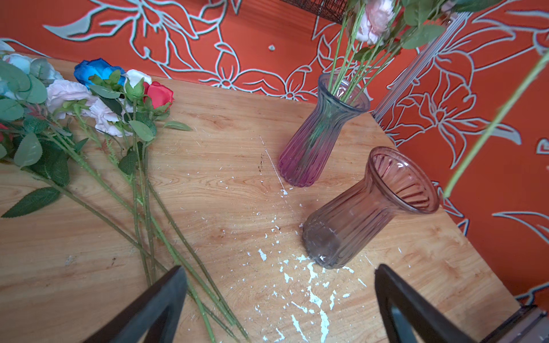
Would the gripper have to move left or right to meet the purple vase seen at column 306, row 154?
right
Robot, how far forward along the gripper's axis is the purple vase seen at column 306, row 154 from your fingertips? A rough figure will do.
about 31 cm
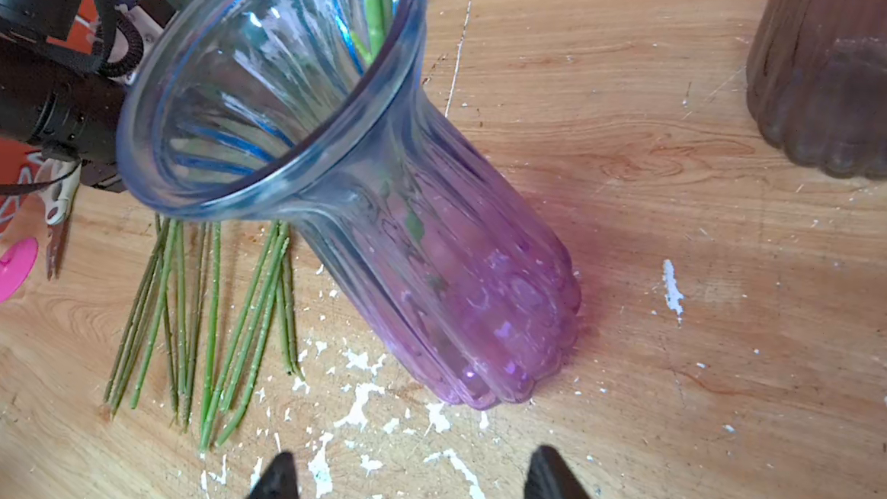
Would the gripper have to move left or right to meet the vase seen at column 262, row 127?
left
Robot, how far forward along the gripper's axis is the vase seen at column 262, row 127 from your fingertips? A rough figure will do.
about 11 cm
